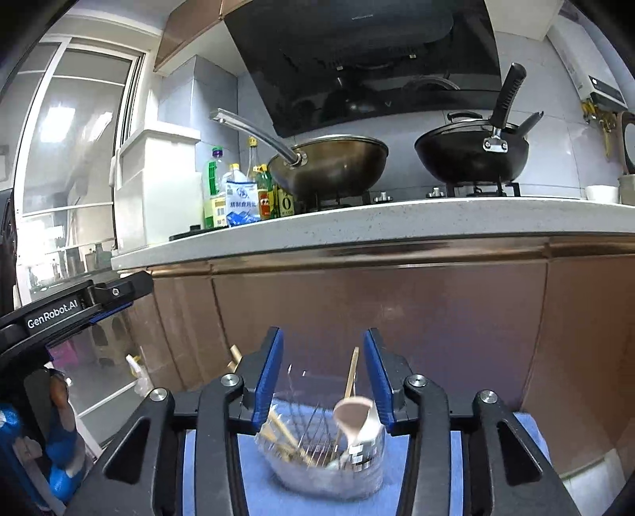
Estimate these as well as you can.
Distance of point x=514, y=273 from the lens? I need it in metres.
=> Roughly 0.25 m
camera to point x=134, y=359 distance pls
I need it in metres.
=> Roughly 0.74 m
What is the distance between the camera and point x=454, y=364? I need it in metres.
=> Roughly 0.31 m
